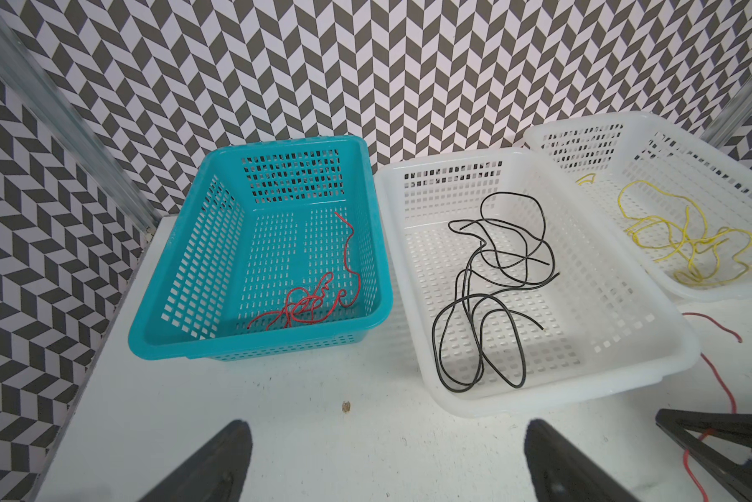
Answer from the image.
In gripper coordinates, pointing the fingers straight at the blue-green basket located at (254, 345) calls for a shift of 12 cm to the left and 10 cm down.
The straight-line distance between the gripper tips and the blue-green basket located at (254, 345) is 23 cm.
